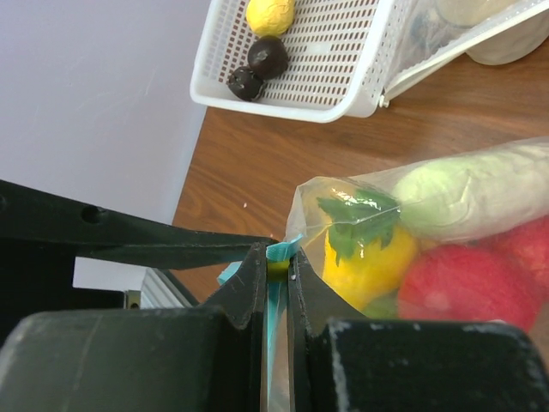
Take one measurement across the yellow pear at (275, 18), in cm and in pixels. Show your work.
Actual span ≈ 7.5 cm
Edge pixels: (246, 18), (292, 18)
Span in pixels = 292 - 246 = 46 px
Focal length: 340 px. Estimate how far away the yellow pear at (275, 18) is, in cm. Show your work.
Distance from the camera = focal length × actual span / span in pixels = 340 × 7.5 / 46 = 55.4 cm
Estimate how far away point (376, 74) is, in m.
0.368
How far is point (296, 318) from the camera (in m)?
0.077
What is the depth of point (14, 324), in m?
0.125
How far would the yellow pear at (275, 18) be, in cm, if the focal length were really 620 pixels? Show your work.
Distance from the camera = focal length × actual span / span in pixels = 620 × 7.5 / 46 = 101.1 cm
